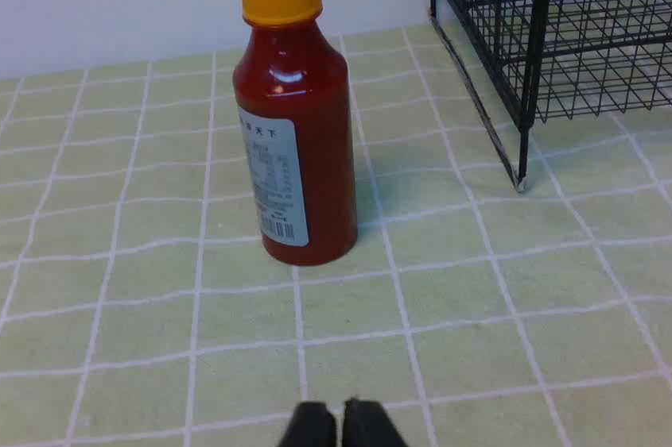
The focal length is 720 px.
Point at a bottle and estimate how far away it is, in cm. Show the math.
Position in the image: (297, 140)
Edges: (240, 125), (350, 119)
Apparent span = √((350 - 240)² + (125 - 119)²) = 110 px
Real span ≈ 4.8 cm
Depth = focal length · real span / apparent span = 720 · 4.8 / 110 = 31.4 cm
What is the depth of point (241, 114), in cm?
31.1
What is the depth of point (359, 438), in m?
0.099
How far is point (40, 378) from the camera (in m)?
0.315
